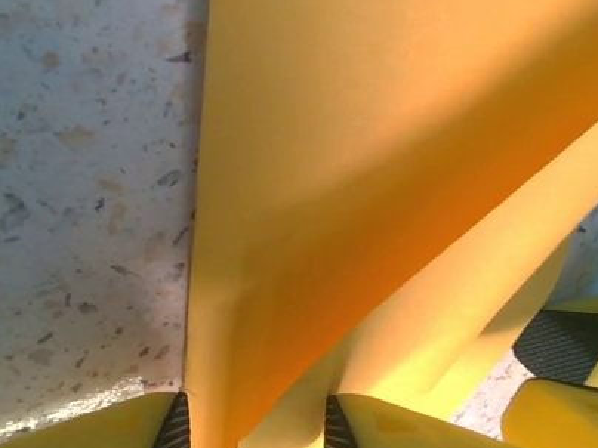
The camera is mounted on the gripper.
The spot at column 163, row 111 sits 7.5 centimeters from the camera.
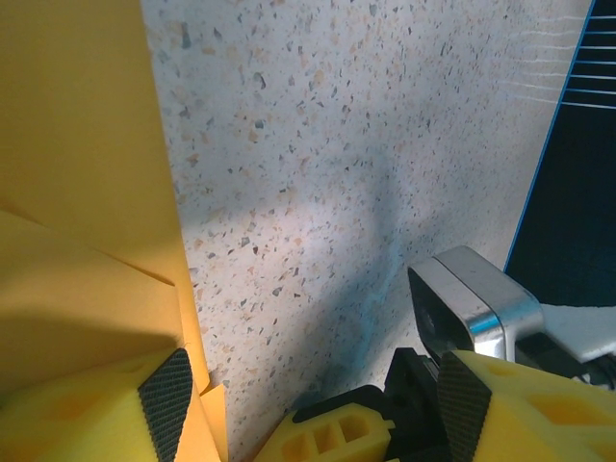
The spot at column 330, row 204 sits 13.3 centimeters from the camera.
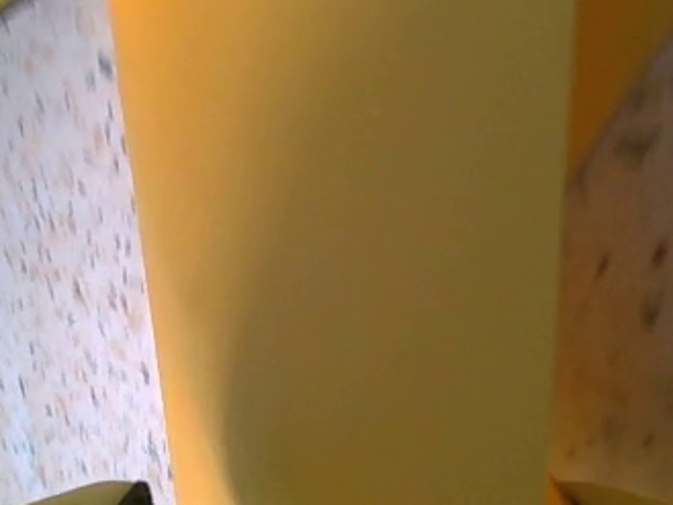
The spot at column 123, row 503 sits 8.3 centimeters from the camera.
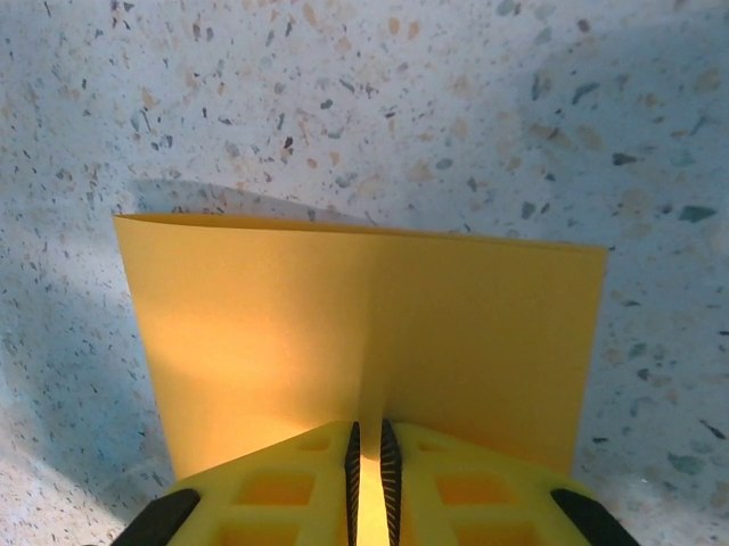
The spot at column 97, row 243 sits 11.6 centimeters from the camera.
